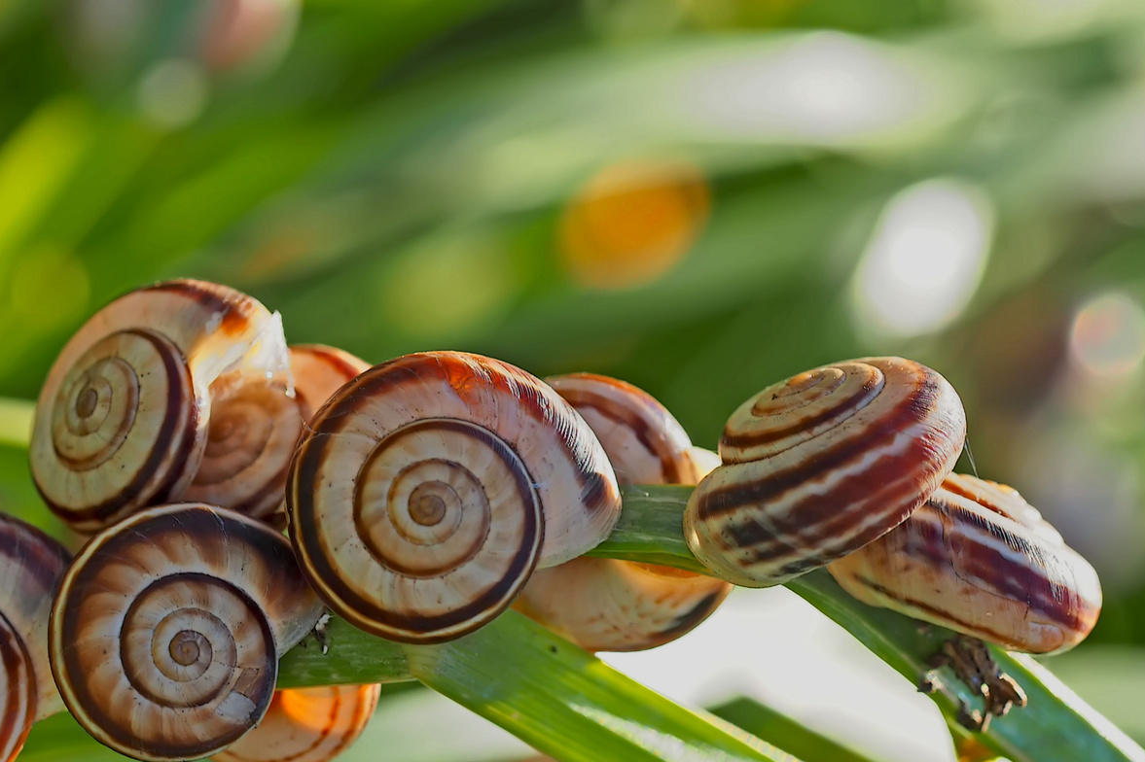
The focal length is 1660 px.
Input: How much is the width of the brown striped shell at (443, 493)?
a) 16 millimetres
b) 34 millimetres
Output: a
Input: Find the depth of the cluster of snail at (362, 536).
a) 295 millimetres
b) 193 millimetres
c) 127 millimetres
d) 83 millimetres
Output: d
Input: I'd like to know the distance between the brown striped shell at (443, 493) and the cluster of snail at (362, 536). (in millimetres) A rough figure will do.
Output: 5 millimetres
